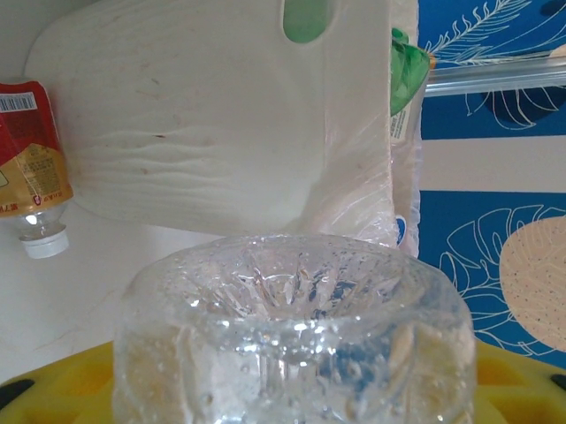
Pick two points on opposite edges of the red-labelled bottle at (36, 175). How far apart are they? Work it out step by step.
True size: about 13.4 cm
Edge pixels: (36, 81), (36, 258)
Size in the image = 258 - 81 = 177 px
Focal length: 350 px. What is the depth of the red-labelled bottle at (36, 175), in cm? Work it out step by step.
Depth = focal length * true size / size in the image = 350 * 13.4 / 177 = 26.5 cm
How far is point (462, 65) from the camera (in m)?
0.695
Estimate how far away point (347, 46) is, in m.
0.163
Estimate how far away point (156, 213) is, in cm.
28.9
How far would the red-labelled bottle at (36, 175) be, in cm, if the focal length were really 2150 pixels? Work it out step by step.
Depth = focal length * true size / size in the image = 2150 * 13.4 / 177 = 162.8 cm
